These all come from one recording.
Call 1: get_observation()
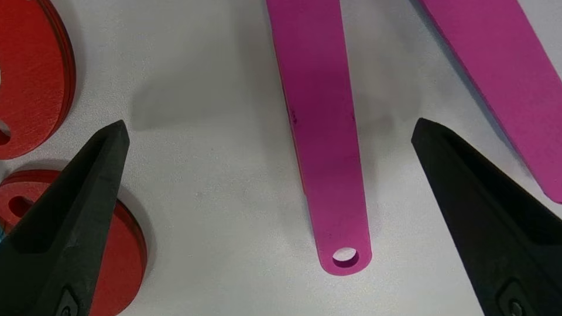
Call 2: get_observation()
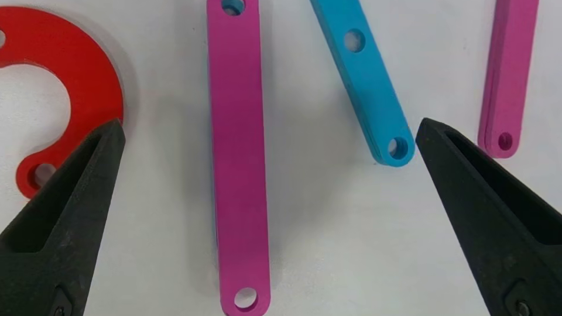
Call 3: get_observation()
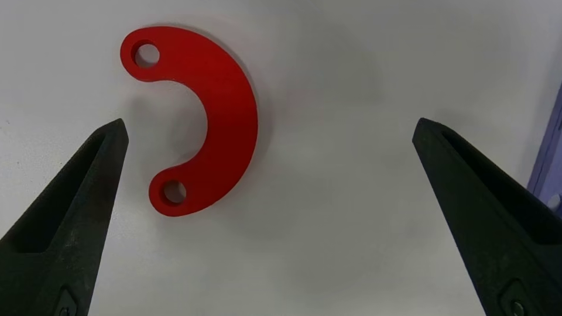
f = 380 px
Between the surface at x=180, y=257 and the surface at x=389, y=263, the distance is 8.1 centimetres.
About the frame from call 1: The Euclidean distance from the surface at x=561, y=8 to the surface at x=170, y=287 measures 17.0 centimetres.
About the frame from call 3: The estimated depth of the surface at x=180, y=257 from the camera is 14.5 centimetres.
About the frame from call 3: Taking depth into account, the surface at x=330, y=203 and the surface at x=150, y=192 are 6.8 centimetres apart.
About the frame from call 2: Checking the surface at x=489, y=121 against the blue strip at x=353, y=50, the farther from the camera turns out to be the surface at x=489, y=121.
